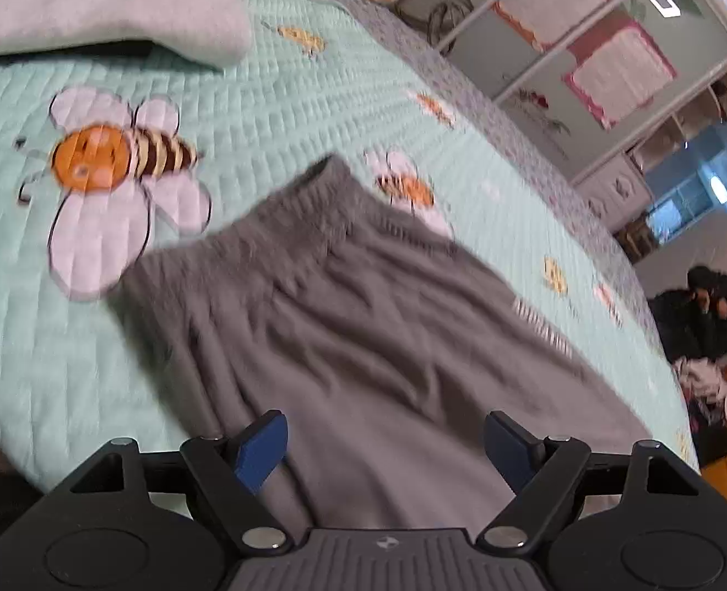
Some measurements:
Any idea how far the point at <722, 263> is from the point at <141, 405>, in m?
3.218 m.
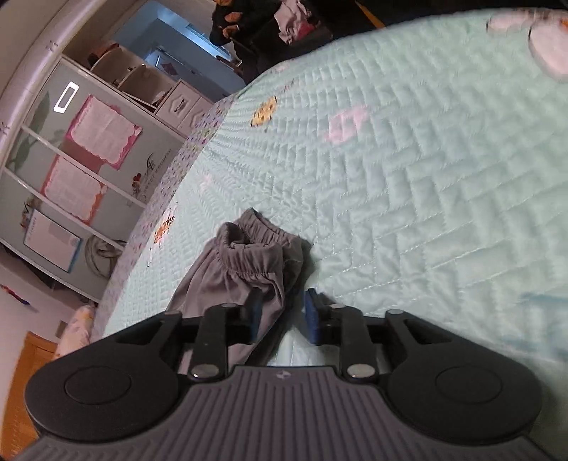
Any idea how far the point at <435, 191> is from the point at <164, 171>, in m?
2.362 m.
